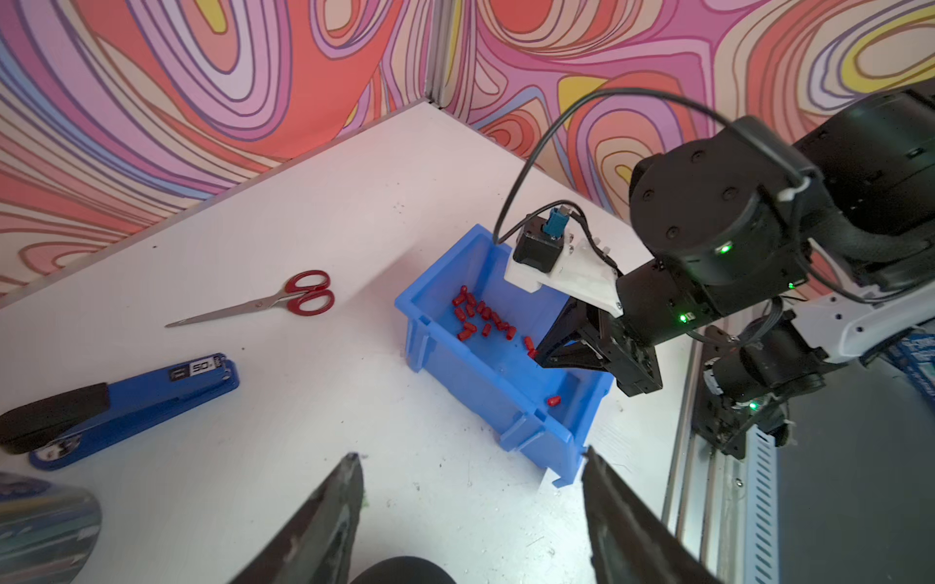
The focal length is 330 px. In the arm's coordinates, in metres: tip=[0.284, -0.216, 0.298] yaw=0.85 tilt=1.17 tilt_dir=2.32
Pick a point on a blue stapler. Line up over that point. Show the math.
Blue stapler: pixel (112, 416)
Where the gripper would land: (398, 541)
Error right in the picture ≈ -0.261 m
Error up in the picture ≈ 0.077 m
Picture right, in the arm's axes = (cos(yaw), sin(yaw)) = (cos(0.85), sin(0.85)) = (0.660, 0.751)
Picture up, in the arm's axes = (-sin(yaw), cos(yaw)) = (-0.751, 0.660)
Move = error right · picture right + error up · picture up = -0.261 · (0.660, 0.751) + 0.077 · (-0.751, 0.660) = (-0.230, -0.145) m
Goal = tip + move = (0.284, -0.216) + (-0.230, -0.145) = (0.054, -0.361) m
Length of the move = √((-0.230)² + (-0.145)²) = 0.272 m
Lined up before moving (within 0.02 m)? 0.272 ≥ 0.02, so no
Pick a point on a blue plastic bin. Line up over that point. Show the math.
Blue plastic bin: pixel (488, 372)
Where the gripper would land: (398, 541)
Error right in the picture ≈ 0.060 m
Error up in the picture ≈ 0.115 m
Picture right, in the arm's axes = (cos(yaw), sin(yaw)) = (cos(0.85), sin(0.85)) = (0.660, 0.751)
Picture up, in the arm's axes = (-sin(yaw), cos(yaw)) = (-0.751, 0.660)
Move = error right · picture right + error up · picture up = 0.060 · (0.660, 0.751) + 0.115 · (-0.751, 0.660) = (-0.047, 0.121) m
Goal = tip + move = (0.284, -0.216) + (-0.047, 0.121) = (0.237, -0.095) m
Length of the move = √((-0.047)² + 0.121²) = 0.130 m
Lined up before moving (within 0.02 m)? 0.130 ≥ 0.02, so no
